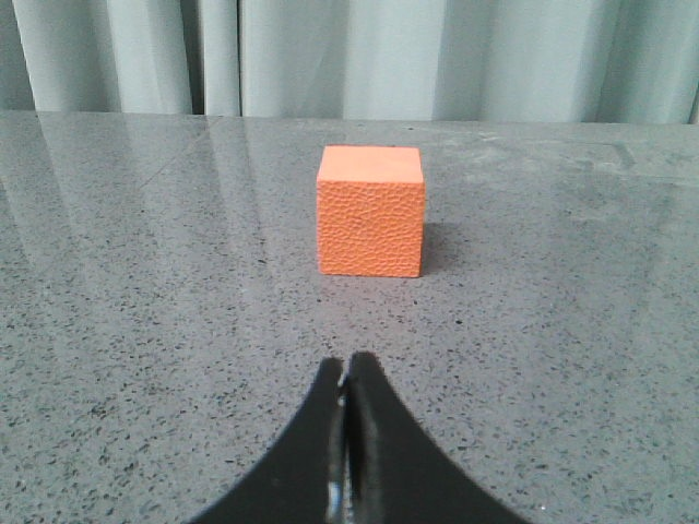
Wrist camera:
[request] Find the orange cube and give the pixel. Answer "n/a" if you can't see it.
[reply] 371,211
